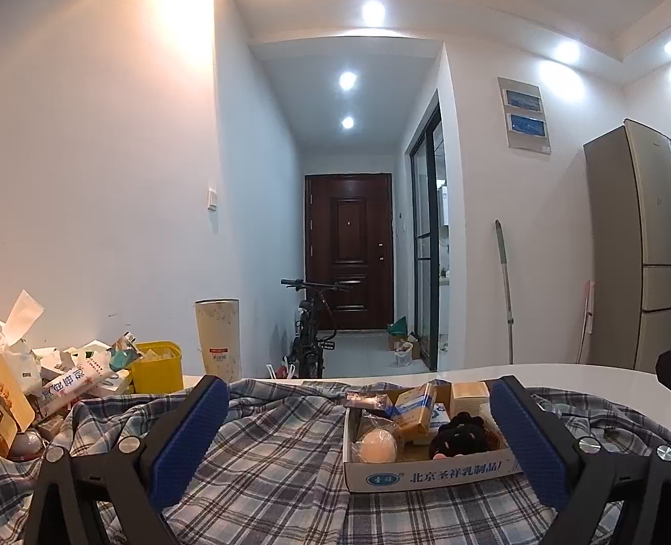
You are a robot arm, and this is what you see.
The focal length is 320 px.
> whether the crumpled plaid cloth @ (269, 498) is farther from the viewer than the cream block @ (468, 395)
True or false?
false
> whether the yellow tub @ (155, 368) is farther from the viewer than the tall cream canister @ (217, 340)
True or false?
false
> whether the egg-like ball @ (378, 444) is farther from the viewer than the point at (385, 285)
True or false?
false
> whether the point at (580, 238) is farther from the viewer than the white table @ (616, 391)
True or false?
true
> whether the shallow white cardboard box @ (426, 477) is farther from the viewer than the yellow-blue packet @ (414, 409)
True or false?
false
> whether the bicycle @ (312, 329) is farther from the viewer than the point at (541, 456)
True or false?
true
